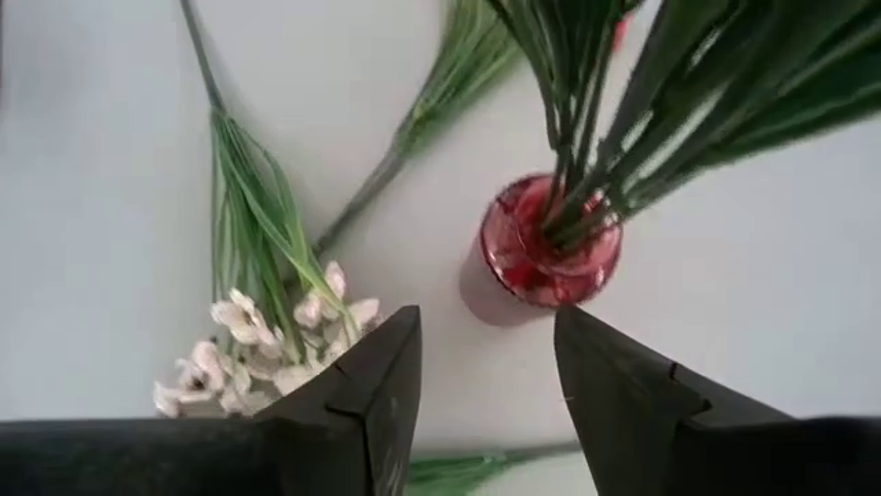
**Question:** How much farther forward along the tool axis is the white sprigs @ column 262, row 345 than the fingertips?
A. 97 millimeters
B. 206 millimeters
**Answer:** A.

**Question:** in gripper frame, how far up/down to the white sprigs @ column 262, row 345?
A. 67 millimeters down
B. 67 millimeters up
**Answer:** A.

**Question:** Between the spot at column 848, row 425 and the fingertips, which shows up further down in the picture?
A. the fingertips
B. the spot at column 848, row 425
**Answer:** B.

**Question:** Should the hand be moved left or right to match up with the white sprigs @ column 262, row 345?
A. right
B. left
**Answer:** B.

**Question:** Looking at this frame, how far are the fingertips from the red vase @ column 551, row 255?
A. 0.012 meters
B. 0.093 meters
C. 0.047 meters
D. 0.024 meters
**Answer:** C.

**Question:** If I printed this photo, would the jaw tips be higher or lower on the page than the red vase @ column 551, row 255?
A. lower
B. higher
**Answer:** A.

